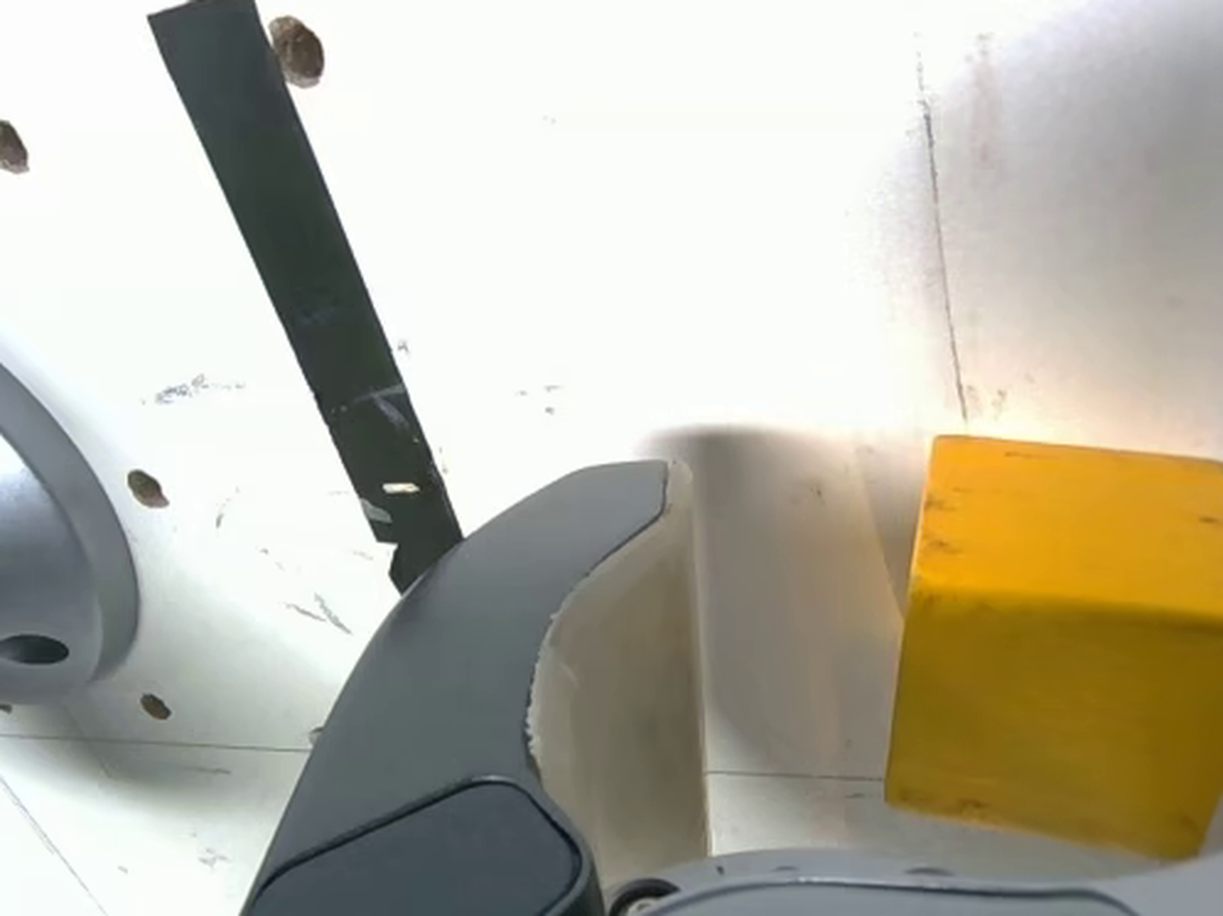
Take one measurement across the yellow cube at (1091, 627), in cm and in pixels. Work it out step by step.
Actual span ≈ 5.4 cm
Opposite edges: (1057, 837), (1121, 451)
Apparent span = √((1121 − 1057)² + (837 − 451)²) = 391 px
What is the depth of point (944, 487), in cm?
12.9
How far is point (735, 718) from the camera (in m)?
0.19
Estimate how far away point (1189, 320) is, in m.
0.13
